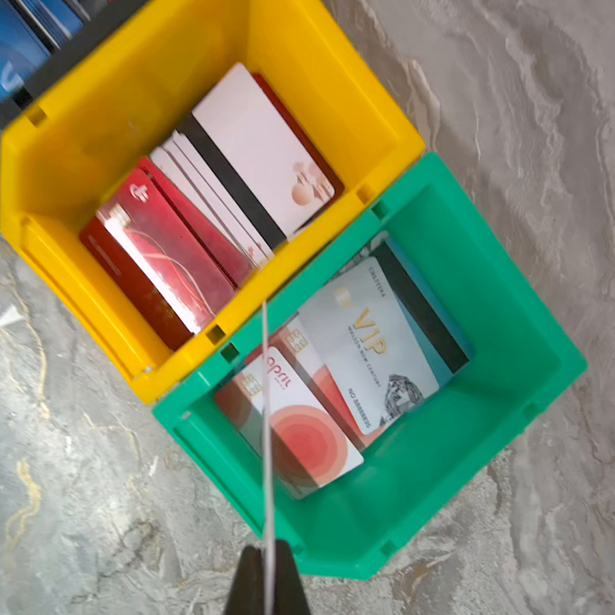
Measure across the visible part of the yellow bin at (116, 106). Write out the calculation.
Physical size ≈ 18.4 cm
Edge pixels: (53, 288), (344, 36)
Size in pixels = √((344 - 53)² + (288 - 36)²) = 385 px
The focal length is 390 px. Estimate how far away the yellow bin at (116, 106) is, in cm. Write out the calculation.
Distance from the camera = focal length · physical size / size in pixels = 390 · 18.4 / 385 = 18.6 cm
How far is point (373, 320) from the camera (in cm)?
23.6
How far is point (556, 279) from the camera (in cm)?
26.7
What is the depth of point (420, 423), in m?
0.232
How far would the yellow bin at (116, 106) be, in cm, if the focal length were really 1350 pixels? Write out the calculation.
Distance from the camera = focal length · physical size / size in pixels = 1350 · 18.4 / 385 = 64.5 cm
